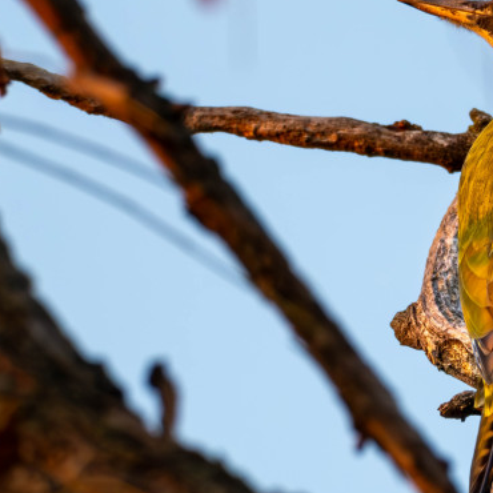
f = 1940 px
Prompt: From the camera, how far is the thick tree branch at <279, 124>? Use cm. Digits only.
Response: 103.3

